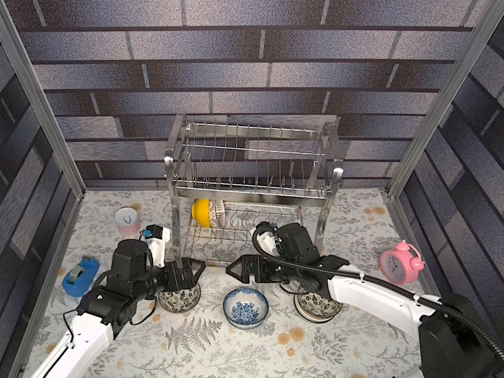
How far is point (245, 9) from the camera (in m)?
0.821
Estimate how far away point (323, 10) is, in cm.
82.5
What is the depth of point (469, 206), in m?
0.894
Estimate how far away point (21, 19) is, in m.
0.821
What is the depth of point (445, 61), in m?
0.910
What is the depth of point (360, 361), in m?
0.846
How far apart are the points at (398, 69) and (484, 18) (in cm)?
20.3
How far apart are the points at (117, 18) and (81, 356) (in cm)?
78.8
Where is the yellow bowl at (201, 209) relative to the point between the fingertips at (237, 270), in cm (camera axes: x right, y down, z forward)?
-10.6, -16.4, 17.7
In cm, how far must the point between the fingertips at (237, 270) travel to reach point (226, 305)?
10.8
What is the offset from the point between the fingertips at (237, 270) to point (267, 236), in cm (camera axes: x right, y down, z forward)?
6.9, -9.3, -5.6
